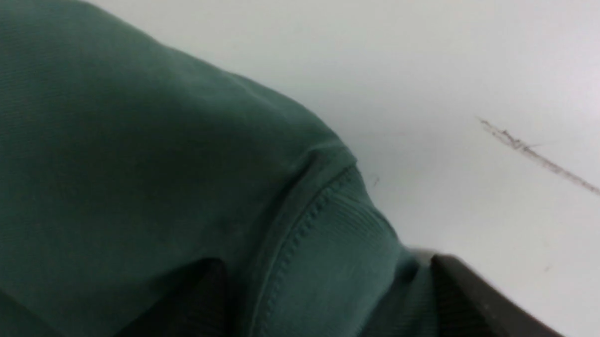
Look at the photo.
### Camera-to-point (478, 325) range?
8.5 cm

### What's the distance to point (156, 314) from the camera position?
8.8 cm

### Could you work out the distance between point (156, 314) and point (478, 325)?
6.2 cm

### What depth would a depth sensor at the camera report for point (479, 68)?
11.3 cm

